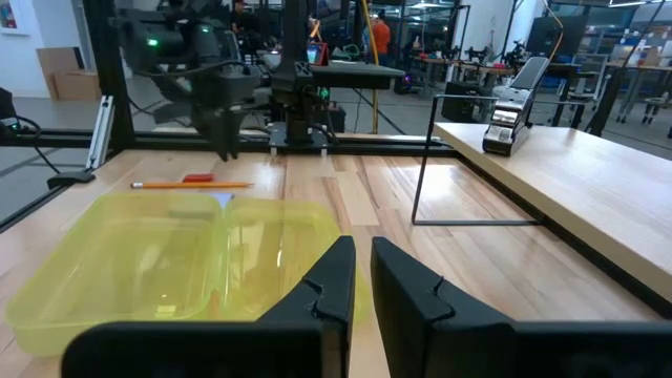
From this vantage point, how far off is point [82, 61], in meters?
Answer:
Roughly 3.607 meters.
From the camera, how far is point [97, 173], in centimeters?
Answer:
Roughly 58.3 centimeters.
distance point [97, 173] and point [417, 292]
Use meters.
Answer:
Roughly 0.670 meters.
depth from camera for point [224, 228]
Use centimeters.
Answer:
Roughly 40.8 centimeters.
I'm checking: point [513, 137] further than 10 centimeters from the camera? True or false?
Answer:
True.
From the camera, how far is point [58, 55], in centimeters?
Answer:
Roughly 336.1 centimeters.
